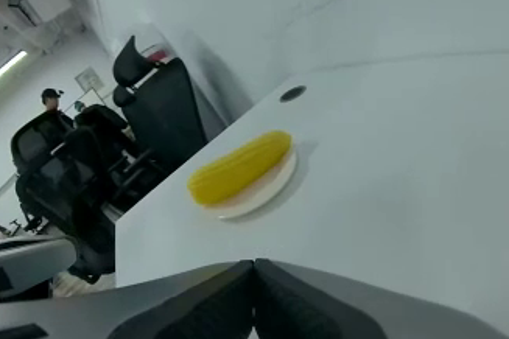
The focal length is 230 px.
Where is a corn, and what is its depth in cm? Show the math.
Location: (229, 173)
Edge pixels: (191, 195), (291, 141)
Size in the image = √((291 − 191)² + (195 − 141)²) = 114 px
Physical size ≈ 16.3 cm
Depth = focal length × physical size / size in the image = 230 × 16.3 / 114 = 32.9 cm
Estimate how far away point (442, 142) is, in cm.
21.3
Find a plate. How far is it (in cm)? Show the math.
Location: (271, 185)
Edge pixels: (219, 217), (296, 161)
Size in the image = √((296 − 219)² + (217 − 161)²) = 95 px
Physical size ≈ 12.8 cm
Depth = focal length × physical size / size in the image = 230 × 12.8 / 95 = 31.0 cm
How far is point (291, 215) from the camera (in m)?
0.254
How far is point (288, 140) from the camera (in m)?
0.343
